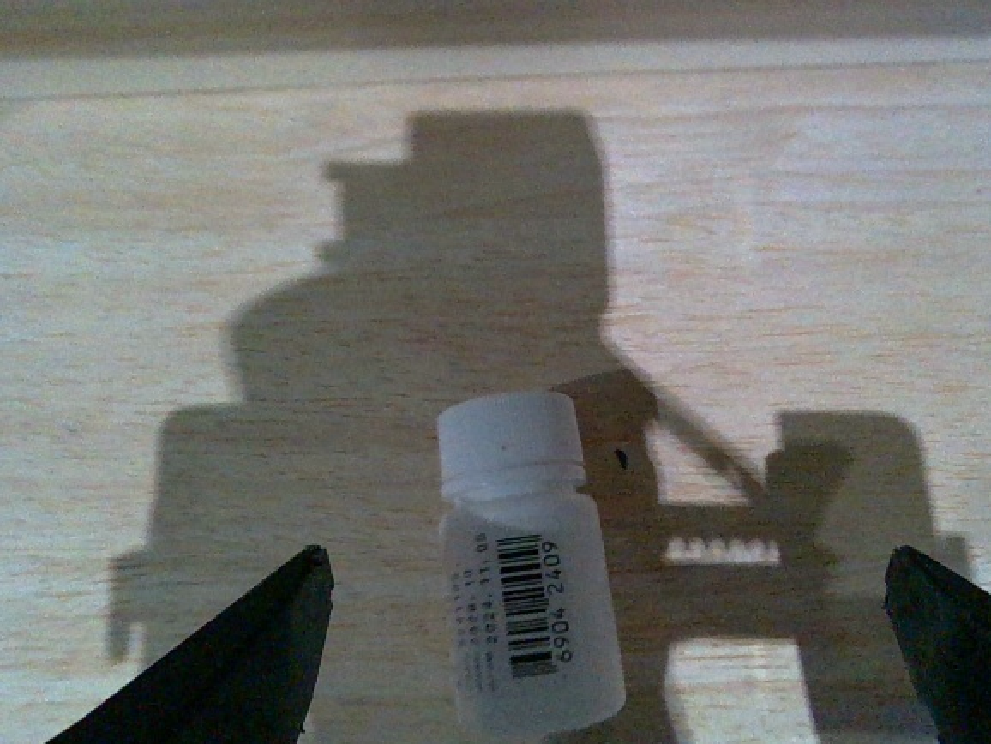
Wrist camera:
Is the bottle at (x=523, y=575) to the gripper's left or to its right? Hmm, left.
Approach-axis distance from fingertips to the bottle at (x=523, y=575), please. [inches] 0.3 in in the pointing direction.
